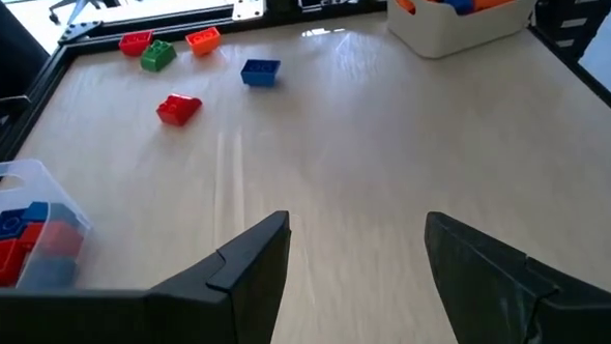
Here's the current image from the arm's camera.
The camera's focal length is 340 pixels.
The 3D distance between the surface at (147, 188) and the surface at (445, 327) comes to 32.4 centimeters.
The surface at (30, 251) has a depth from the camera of 29.9 centimeters.
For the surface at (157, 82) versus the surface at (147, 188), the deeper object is the surface at (157, 82).
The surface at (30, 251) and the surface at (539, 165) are 48.7 centimeters apart.
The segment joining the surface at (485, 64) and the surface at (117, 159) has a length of 48.9 centimeters.
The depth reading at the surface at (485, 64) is 44.4 centimeters.
